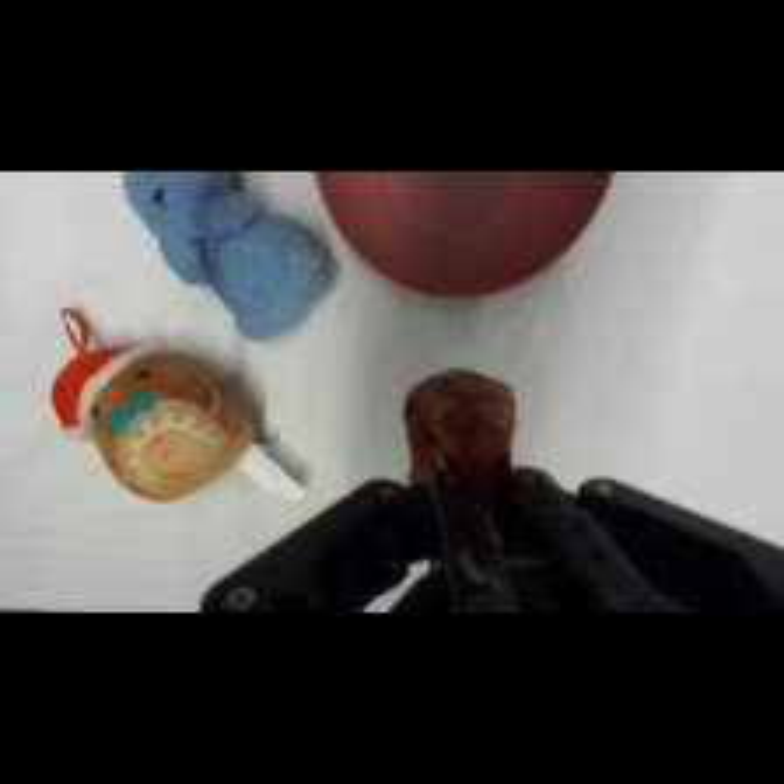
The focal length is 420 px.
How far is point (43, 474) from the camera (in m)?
0.365
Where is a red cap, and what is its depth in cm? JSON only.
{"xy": [85, 383], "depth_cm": 28.3}
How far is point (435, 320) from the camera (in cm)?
32.8
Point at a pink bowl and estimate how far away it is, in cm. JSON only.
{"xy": [460, 225], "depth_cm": 30.6}
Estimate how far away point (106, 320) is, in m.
0.328
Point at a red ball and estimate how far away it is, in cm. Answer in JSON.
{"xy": [460, 411], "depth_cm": 14.3}
